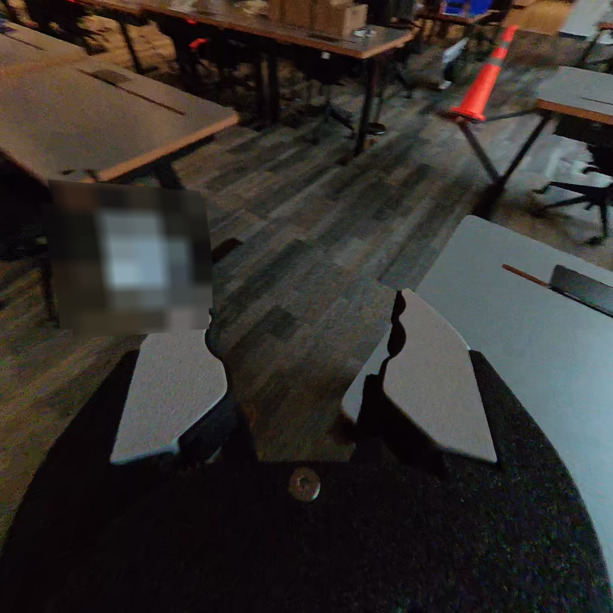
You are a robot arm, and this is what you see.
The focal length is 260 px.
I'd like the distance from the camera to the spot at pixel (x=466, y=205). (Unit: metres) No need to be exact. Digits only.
2.0
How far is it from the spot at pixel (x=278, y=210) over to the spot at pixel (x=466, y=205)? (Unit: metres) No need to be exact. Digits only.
1.5
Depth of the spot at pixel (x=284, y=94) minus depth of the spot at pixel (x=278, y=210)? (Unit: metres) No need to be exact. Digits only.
1.2
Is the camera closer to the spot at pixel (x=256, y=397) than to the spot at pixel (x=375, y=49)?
Yes
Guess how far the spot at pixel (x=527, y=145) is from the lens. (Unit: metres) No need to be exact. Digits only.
1.7
